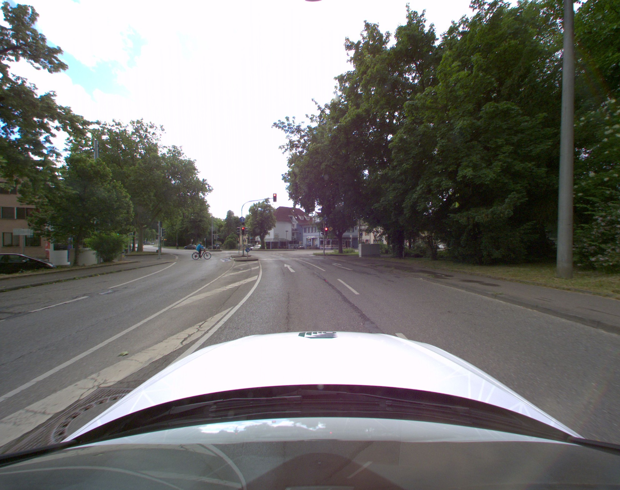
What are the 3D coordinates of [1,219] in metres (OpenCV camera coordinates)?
(-35.62, -2.69, 26.39)

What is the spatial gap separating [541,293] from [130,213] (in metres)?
21.4

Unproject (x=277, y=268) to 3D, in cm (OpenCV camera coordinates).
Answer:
(-224, 152, 1424)

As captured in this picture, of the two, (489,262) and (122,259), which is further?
(122,259)

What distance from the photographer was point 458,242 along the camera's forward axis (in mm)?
11359

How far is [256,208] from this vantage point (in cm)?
5030

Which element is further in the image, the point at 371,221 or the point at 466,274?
the point at 371,221

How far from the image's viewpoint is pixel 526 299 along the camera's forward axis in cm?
536

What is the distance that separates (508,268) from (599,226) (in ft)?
9.81

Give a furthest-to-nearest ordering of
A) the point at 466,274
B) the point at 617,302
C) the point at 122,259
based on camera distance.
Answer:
the point at 122,259 > the point at 466,274 > the point at 617,302

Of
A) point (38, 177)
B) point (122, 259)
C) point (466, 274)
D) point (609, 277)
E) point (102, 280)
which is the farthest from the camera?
point (122, 259)

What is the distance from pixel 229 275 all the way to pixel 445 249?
12.1 m

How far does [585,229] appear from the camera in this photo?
7799 mm

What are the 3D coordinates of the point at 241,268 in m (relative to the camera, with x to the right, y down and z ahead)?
(-4.62, 1.55, 14.75)

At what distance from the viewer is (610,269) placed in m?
7.13

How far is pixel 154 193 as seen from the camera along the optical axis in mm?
30244

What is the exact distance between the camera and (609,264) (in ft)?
23.6

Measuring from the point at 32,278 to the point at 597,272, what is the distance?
69.4 ft

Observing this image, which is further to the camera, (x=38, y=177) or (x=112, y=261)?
(x=112, y=261)

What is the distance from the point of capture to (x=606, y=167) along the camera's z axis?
9.07 meters

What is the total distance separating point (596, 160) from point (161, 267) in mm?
23076

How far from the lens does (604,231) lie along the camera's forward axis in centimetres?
739

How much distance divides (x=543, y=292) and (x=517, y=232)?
5082 mm
